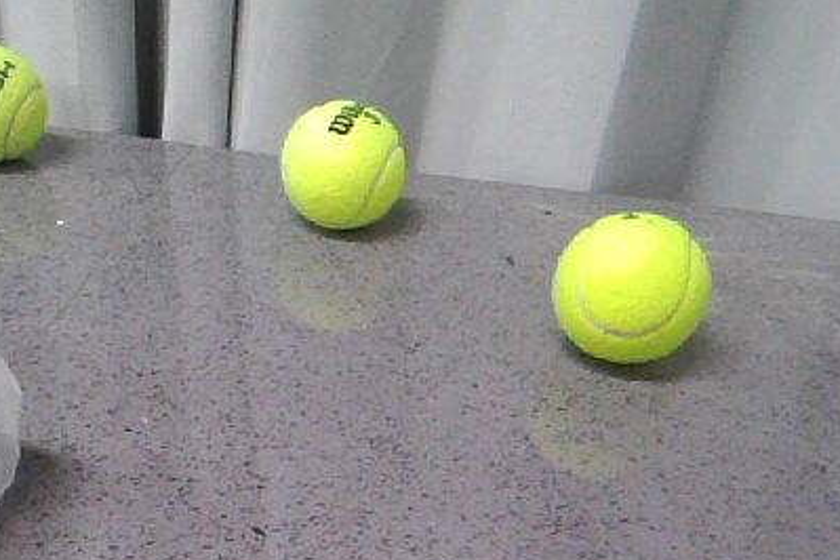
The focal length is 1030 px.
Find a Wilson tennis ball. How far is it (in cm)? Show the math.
Pixel: (634, 274)
Edges: (552, 288), (710, 288)
Span in pixels = 710 − 552 = 158 px
Physical span ≈ 6.6 cm
Distance from the camera = focal length × physical span / span in pixels = 1030 × 6.6 / 158 = 43.0 cm
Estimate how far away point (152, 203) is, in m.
0.594
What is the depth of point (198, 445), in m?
0.405
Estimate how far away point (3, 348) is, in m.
0.456
